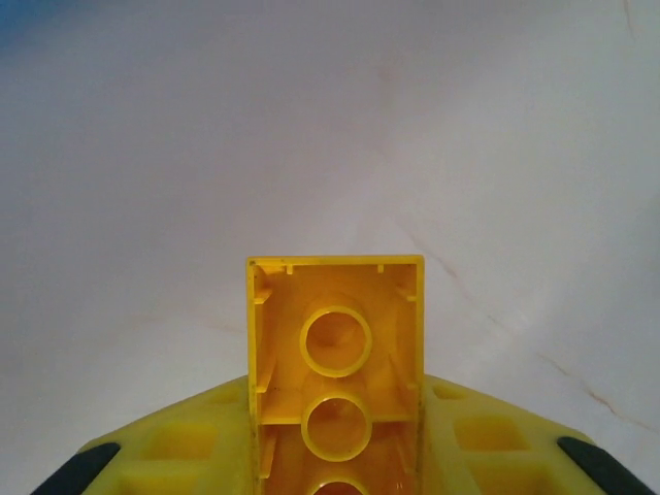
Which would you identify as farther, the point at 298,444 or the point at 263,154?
the point at 263,154

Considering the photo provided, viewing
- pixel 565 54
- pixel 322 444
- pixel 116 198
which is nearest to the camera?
pixel 322 444

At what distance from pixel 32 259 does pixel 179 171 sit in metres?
0.056

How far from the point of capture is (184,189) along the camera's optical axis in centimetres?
13.9

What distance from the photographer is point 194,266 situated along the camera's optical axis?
0.138 metres

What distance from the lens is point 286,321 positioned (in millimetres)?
81

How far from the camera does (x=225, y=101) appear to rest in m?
0.142

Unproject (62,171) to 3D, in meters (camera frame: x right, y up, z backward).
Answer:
(-0.090, 0.025, -0.135)

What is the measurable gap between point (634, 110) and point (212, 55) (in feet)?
0.536

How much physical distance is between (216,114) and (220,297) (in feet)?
0.208

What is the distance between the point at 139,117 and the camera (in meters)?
0.138

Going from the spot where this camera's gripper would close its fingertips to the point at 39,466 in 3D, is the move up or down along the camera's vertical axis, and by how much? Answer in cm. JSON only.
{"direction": "down", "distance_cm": 3.6}

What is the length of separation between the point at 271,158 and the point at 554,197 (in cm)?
10.7

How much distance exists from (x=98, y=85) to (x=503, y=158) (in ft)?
0.482

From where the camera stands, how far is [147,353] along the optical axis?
0.136m

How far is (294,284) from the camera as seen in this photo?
8.1cm

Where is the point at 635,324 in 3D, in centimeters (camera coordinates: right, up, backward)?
(11.8, -3.0, -15.6)

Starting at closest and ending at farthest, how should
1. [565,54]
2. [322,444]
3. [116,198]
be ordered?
[322,444] < [116,198] < [565,54]

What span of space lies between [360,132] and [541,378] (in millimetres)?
114

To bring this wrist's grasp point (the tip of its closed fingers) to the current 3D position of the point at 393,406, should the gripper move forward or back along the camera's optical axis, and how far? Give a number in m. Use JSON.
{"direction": "back", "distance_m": 0.017}

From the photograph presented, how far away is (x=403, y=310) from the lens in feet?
0.255

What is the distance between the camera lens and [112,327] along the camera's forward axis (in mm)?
135

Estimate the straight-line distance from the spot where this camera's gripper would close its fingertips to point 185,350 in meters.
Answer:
0.067

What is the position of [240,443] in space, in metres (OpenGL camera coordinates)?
(-0.014, -0.031, -0.063)

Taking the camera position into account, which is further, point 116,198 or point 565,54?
point 565,54

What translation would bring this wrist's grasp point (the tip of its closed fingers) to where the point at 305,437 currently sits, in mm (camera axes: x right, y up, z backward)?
(-6, 1, 22)

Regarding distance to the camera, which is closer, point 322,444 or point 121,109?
point 322,444
